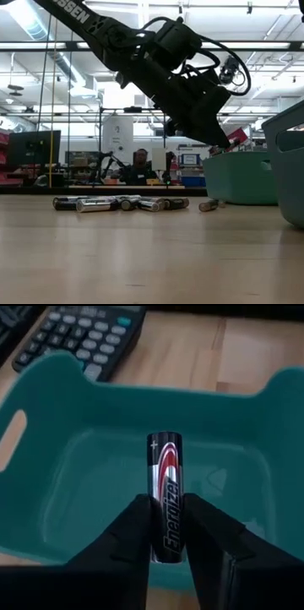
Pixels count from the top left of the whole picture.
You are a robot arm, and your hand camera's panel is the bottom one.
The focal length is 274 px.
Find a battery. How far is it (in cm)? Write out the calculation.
Location: (165, 488)
Endpoints: (164, 432), (166, 562)
Apparent size = √((166 − 164)² + (562 − 432)²) = 130 px
True size ≈ 4.6 cm
Depth = focal length × true size ÷ apparent size = 274 × 4.6 ÷ 130 = 9.7 cm
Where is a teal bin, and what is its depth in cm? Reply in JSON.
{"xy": [34, 517], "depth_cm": 20.9}
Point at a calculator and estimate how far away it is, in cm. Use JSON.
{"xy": [78, 337], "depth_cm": 30.0}
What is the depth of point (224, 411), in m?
0.210
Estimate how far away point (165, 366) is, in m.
0.299
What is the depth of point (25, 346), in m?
0.306
